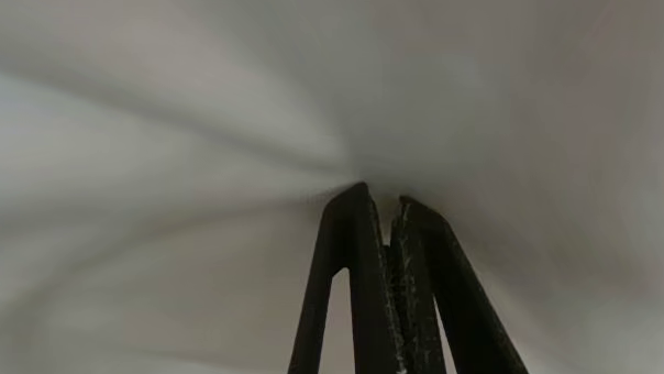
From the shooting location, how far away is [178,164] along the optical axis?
0.154 meters

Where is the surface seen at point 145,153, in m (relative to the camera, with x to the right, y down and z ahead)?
(-0.039, -0.007, 0.152)

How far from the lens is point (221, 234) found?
6.49 inches

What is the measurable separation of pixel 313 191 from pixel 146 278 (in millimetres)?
50

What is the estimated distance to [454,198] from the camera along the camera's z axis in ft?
0.456

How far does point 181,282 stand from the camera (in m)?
0.171

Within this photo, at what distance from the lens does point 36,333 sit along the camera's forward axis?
175 millimetres

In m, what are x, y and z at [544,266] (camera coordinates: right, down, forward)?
(0.043, 0.016, 0.144)

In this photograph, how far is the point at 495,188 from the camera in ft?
0.436

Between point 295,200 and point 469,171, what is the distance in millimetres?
41

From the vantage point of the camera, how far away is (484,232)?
0.140 m

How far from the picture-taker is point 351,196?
0.143m

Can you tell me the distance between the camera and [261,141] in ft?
0.485

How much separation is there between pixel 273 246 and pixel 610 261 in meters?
0.073

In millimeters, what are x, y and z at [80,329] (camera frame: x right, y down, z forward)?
(-63, 35, 175)
